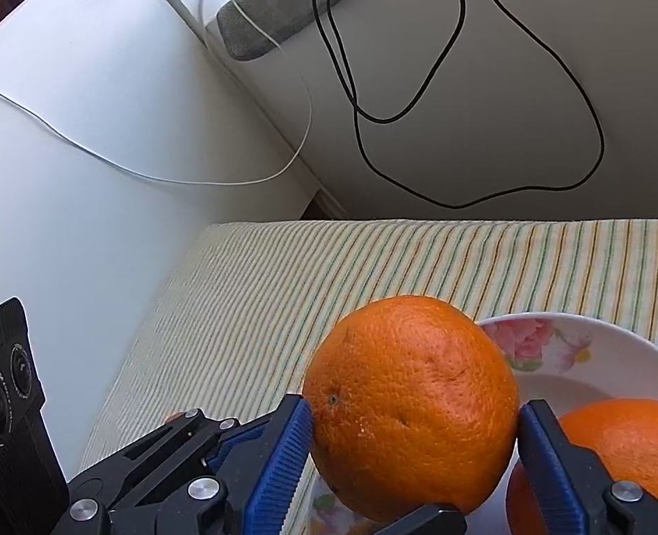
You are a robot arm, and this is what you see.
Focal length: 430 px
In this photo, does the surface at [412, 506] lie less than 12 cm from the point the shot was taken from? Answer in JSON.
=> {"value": true}
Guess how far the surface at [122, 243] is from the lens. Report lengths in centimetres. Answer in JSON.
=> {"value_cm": 46.1}
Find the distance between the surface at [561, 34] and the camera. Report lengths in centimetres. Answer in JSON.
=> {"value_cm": 27.7}
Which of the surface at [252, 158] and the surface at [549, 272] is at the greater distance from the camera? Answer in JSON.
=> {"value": "surface at [252, 158]"}
